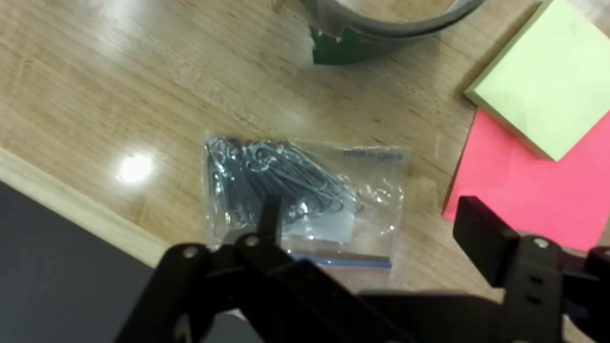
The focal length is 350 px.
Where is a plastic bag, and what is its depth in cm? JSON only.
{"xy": [335, 181], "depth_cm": 18.1}
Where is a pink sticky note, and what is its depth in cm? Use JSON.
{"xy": [547, 196], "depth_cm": 17.3}
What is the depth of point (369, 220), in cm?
18.5
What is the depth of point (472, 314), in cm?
8.7
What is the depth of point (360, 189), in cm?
18.1
